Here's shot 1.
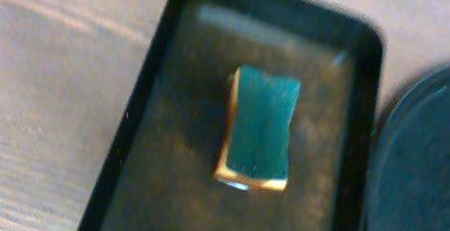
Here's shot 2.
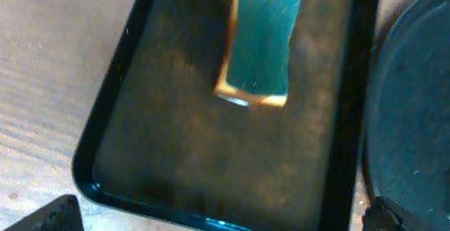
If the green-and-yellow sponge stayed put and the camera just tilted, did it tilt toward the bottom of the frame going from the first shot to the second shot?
yes

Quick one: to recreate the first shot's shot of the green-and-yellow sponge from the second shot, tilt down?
no

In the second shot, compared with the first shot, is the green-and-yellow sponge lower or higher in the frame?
higher

